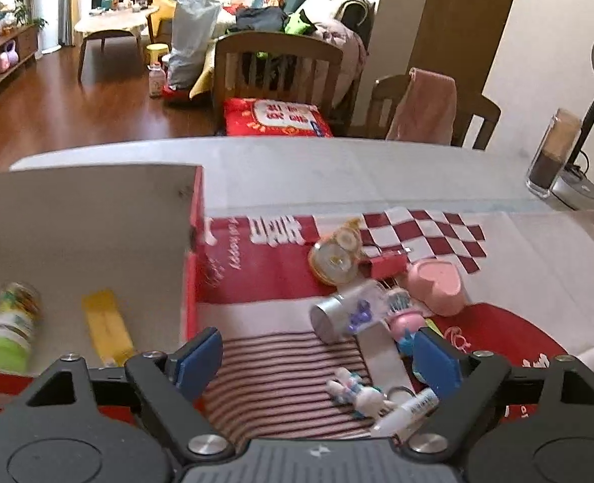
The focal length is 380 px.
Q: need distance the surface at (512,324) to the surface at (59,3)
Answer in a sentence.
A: Measured in 3D, the distance from the surface at (512,324) to the surface at (59,3) is 192.1 in.
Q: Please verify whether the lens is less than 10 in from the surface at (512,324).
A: Nope
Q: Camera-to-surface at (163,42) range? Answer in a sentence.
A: Along the camera's viewing axis, the surface at (163,42) is 138.2 in out.
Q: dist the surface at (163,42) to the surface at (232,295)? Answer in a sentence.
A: Going straight from the surface at (163,42) to the surface at (232,295) covers 161.4 in.
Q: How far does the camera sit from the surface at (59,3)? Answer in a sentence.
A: The camera's distance to the surface at (59,3) comes out to 118.6 in.
